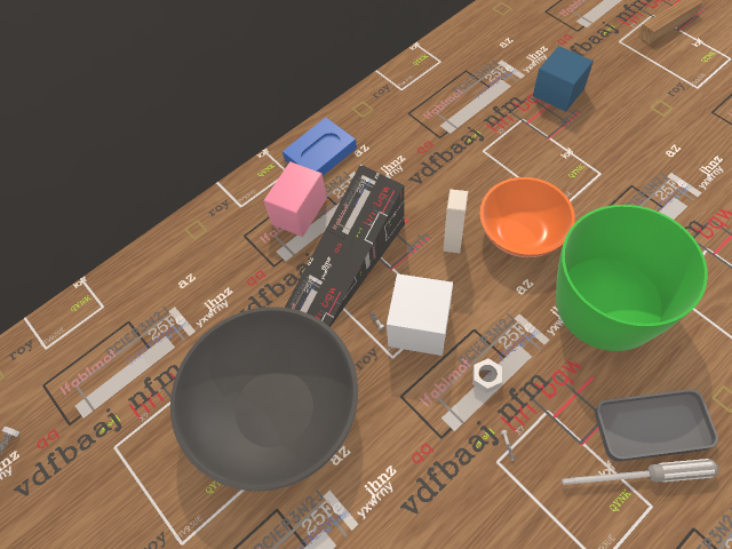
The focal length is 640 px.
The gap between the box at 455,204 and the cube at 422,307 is 2.5 in.
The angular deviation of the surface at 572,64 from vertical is 90 deg.
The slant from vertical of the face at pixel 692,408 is 89 deg.
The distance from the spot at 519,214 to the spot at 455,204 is 4.4 in.
